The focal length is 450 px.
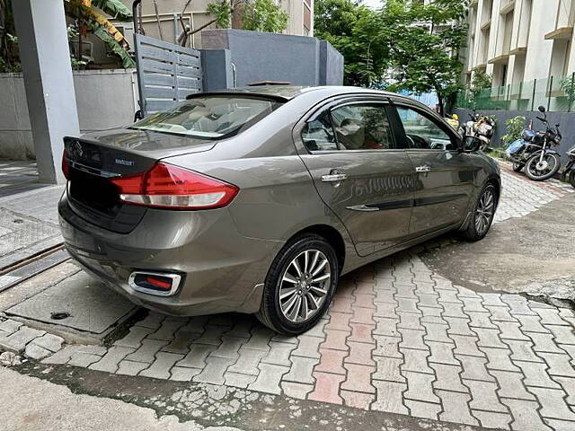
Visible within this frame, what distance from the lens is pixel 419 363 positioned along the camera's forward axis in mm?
2854

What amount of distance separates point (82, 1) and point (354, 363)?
10388 mm

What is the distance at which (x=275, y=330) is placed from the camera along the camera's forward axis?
9.94 feet

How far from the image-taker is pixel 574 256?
4840 mm

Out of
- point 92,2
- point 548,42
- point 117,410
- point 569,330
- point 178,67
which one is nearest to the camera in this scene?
point 117,410

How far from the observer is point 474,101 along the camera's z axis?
2050cm

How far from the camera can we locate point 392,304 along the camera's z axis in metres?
3.65

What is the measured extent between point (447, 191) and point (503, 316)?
1.34 m

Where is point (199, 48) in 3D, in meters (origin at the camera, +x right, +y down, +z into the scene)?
(-2.20, -4.21, 11.41)

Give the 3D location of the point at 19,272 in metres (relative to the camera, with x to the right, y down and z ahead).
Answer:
(-2.29, 0.49, 3.87)

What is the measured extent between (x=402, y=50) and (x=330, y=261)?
86.7ft

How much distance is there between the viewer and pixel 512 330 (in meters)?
3.28

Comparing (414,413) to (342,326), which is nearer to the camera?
(414,413)

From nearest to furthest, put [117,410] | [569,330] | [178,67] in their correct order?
[117,410], [569,330], [178,67]

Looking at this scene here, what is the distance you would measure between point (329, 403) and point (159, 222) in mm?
1344

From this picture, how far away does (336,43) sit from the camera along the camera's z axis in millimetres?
28109

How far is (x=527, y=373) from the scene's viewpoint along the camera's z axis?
276cm

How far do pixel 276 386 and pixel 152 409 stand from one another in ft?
2.24

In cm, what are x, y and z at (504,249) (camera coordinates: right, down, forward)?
(244, 38, 511)

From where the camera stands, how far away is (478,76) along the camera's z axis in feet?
79.0

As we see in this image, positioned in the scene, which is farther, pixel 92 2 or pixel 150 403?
pixel 92 2

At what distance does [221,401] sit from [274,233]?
3.22ft
